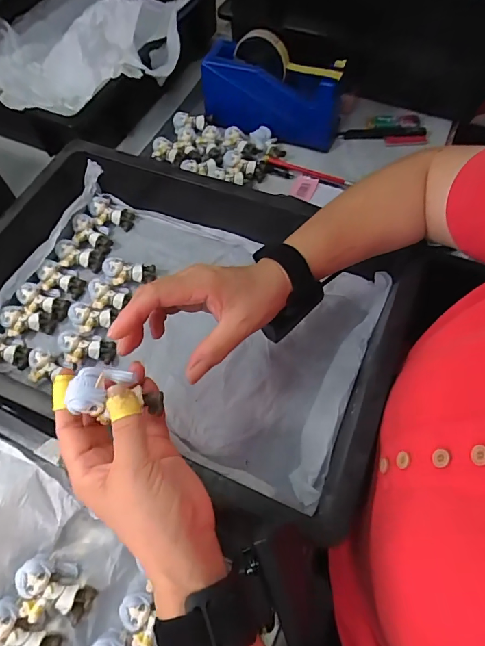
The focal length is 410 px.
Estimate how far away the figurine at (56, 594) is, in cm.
32.4
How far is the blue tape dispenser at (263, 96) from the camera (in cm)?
56.6
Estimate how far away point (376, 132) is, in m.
0.571
